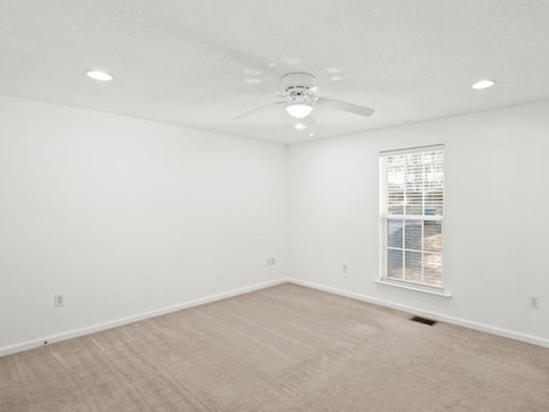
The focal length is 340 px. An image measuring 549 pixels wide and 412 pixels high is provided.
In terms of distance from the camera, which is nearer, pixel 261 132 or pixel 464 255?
pixel 464 255

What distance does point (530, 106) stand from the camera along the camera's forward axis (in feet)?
10.3

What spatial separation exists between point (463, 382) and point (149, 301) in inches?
139

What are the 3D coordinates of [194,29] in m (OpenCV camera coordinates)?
(-0.45, -1.01, 2.00)

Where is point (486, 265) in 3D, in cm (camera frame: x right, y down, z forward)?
(235, 66, 349)

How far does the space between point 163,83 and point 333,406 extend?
2833 millimetres

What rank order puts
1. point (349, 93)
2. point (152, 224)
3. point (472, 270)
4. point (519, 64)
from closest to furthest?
point (519, 64)
point (349, 93)
point (472, 270)
point (152, 224)

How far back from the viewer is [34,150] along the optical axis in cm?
357

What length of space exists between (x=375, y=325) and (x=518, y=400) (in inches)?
64.6

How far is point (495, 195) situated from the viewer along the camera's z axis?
135 inches

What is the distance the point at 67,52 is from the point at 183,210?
8.15ft

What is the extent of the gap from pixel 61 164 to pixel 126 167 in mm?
634

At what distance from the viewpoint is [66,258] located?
3.75m

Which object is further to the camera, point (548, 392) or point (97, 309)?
point (97, 309)

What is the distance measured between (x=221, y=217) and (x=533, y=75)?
3981mm

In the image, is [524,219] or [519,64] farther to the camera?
[524,219]

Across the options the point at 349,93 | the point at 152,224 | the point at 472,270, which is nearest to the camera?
the point at 349,93

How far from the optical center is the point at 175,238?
456cm

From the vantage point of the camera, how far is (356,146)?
15.7 feet

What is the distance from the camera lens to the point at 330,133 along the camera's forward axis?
4.90m

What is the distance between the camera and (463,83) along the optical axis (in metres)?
2.68

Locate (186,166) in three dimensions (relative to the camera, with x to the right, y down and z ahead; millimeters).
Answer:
(-1153, -523, 4644)

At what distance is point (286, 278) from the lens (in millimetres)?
5884
